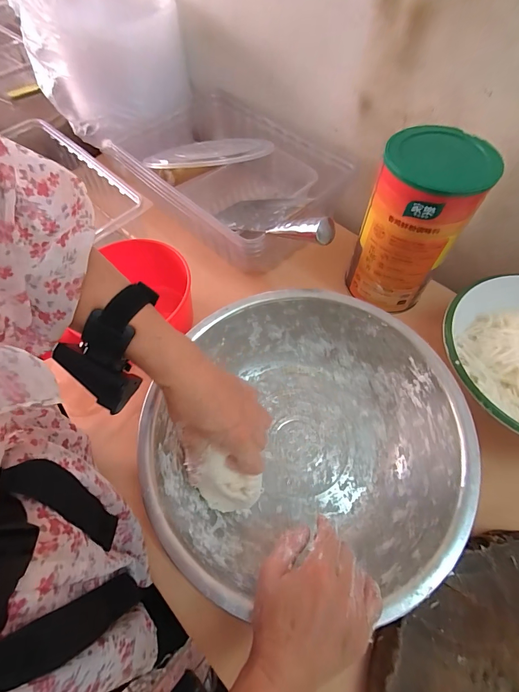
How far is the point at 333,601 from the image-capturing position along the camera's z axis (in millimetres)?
242

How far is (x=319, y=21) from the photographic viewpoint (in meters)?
0.509

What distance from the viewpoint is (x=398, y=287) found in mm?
481

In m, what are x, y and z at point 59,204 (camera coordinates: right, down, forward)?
(-0.153, -0.108, 0.251)

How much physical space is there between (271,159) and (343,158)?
0.490ft

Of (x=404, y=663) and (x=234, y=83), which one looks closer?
(x=404, y=663)

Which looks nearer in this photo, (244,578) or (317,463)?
(244,578)

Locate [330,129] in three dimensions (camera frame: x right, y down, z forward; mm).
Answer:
(123, -377, 570)

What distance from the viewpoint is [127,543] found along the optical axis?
35.3cm

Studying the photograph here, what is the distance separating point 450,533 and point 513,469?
0.665 feet

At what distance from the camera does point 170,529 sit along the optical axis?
30.9 centimetres

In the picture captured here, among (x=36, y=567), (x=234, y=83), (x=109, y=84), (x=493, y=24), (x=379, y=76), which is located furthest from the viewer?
(x=234, y=83)

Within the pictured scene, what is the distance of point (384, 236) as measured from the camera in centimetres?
42.8

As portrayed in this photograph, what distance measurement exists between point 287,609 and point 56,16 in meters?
0.831

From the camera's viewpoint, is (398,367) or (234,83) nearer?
(398,367)

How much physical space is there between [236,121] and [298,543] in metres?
0.747

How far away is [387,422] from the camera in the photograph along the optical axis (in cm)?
43.7

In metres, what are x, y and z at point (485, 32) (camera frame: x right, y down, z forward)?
(0.255, -0.353, 0.370)

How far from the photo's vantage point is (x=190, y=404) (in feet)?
0.911

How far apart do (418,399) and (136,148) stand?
26.87 inches

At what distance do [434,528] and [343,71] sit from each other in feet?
2.046

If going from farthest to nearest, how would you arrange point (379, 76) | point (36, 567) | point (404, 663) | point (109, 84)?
point (109, 84)
point (379, 76)
point (404, 663)
point (36, 567)

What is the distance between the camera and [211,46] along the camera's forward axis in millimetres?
622
